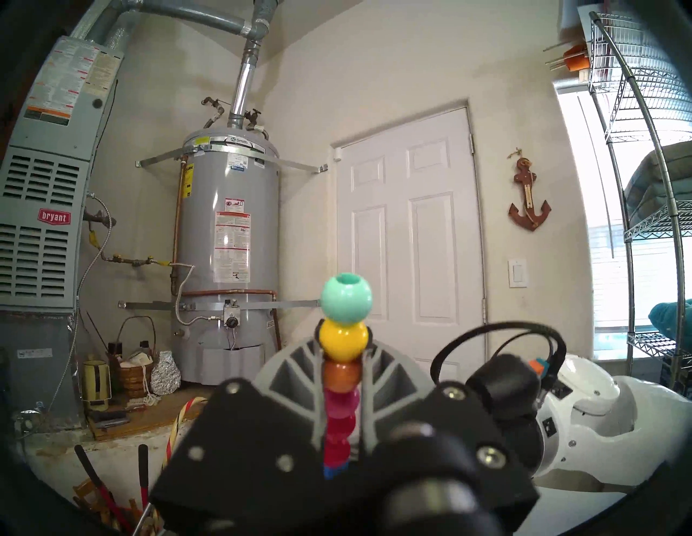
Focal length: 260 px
Prompt: Of the point at (156, 150) and the point at (584, 275), which lies nearer to the camera?
Response: the point at (584, 275)

Prompt: The point at (112, 280) and the point at (539, 264): which is further from the camera?
Response: the point at (112, 280)

Prompt: Measure how far the point at (539, 264) and the point at (156, 150) are from each other. Round it.
Response: 7 feet

Prompt: Estimate the camera's range to the point at (318, 216). Round it.
Response: 5 feet

Prompt: Camera distance of the point at (124, 63)? Round it.
Response: 4 feet

Prompt: What's the depth of the point at (365, 118) in this frame? Round it.
Response: 5 feet

